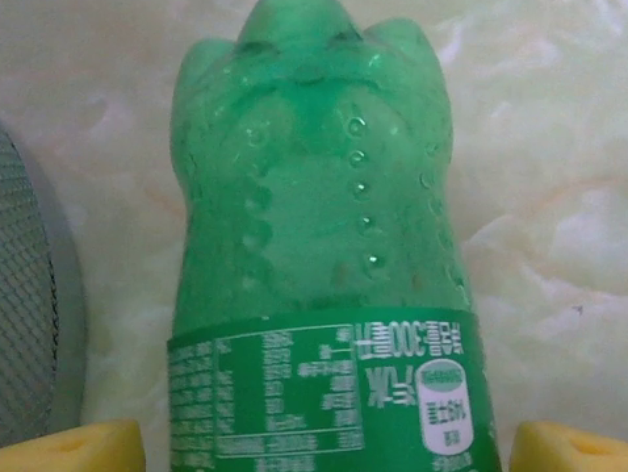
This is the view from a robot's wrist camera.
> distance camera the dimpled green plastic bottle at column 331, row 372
2.9 inches
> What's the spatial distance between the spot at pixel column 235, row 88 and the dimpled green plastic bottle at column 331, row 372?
2.2 inches
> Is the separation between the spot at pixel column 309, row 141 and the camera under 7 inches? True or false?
true
